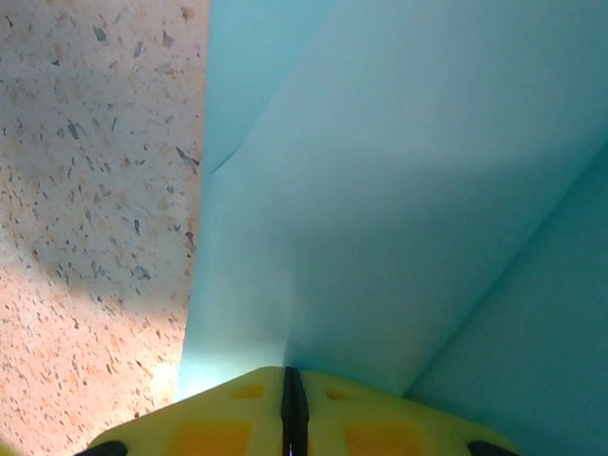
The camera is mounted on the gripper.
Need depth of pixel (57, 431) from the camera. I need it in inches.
6.9 inches
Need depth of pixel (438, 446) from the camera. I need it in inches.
2.4 inches
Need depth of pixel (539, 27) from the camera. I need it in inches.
2.1 inches
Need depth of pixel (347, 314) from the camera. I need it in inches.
3.2 inches
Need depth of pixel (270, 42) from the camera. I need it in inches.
2.9 inches
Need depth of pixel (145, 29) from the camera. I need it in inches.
3.6 inches
